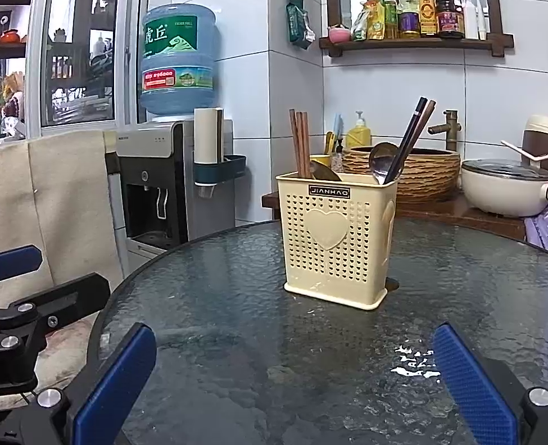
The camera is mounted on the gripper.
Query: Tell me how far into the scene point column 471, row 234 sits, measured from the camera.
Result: 676 millimetres.
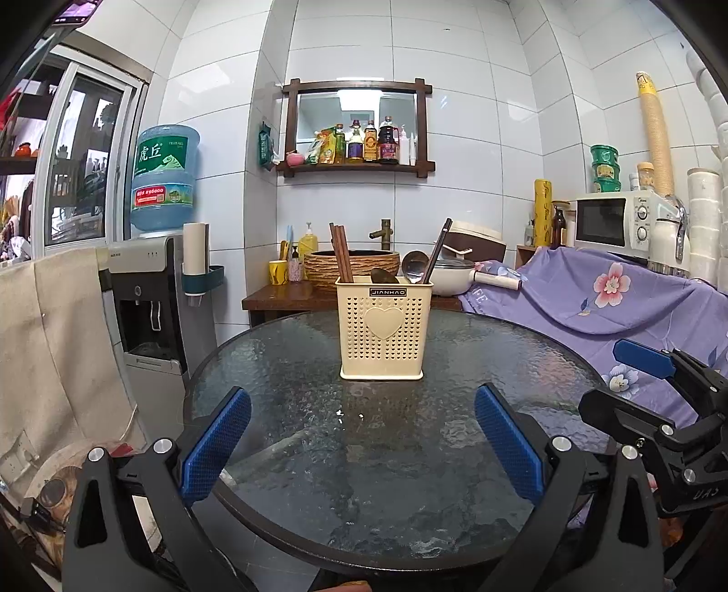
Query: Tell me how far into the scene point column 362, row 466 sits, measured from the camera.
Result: 257 millimetres.
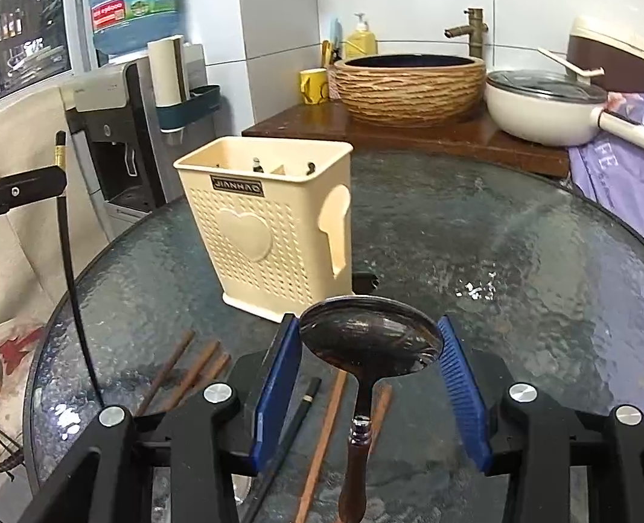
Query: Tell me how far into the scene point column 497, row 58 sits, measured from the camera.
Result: 901 millimetres.
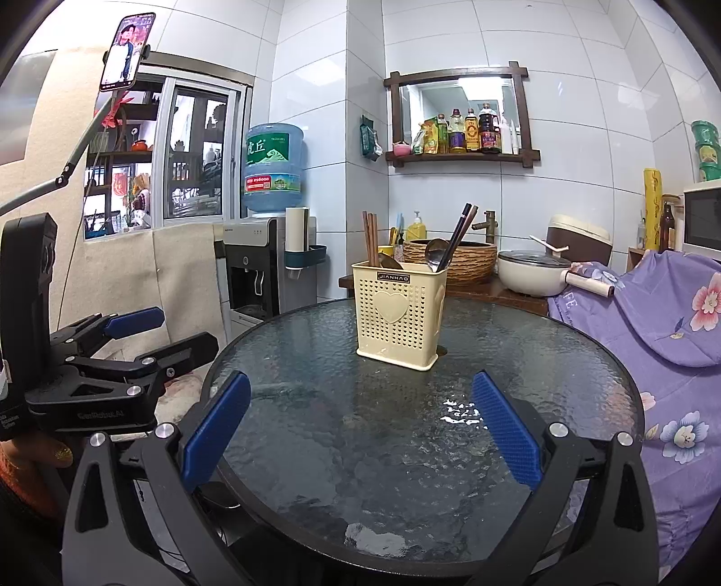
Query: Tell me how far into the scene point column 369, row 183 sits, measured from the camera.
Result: 1242 millimetres.
